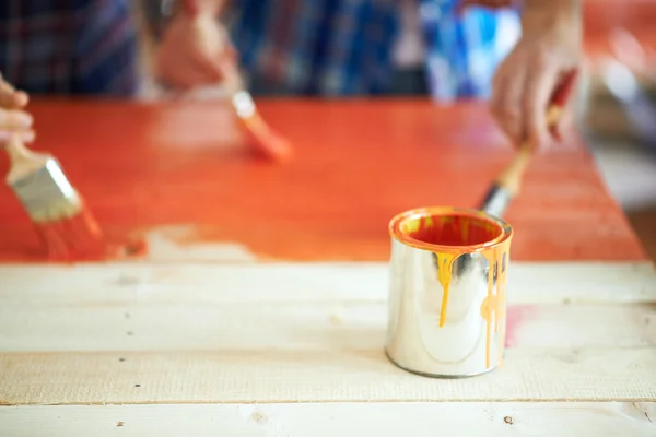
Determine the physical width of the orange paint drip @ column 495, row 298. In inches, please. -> 0.6
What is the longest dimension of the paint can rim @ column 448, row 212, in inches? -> 3.8
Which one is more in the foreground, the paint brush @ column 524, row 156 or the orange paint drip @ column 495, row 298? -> orange paint drip
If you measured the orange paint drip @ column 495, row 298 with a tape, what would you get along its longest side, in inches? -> 3.7
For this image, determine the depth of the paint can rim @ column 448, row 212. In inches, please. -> 39.7
